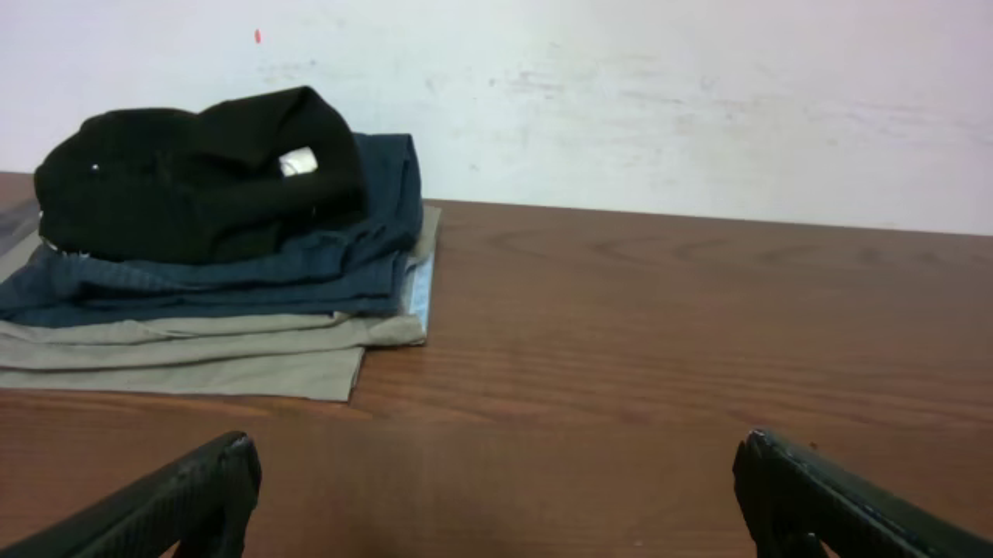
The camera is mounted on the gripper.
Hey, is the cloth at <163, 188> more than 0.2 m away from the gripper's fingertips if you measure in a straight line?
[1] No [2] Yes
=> [2] Yes
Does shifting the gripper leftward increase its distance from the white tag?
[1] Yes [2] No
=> [2] No
